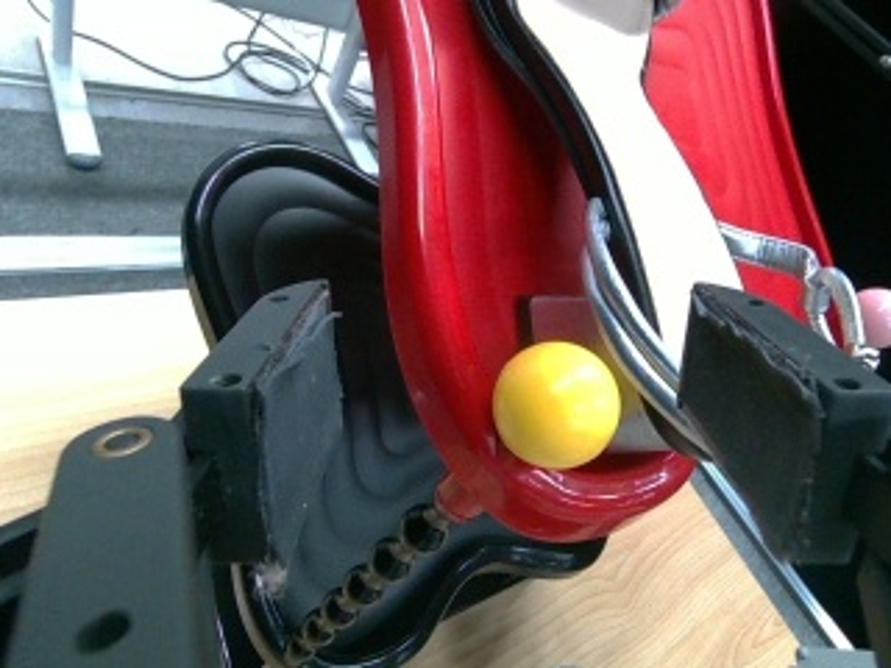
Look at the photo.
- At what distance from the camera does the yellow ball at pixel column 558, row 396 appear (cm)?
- Roughly 14.2 cm.
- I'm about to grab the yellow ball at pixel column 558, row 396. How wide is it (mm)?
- Roughly 30 mm.
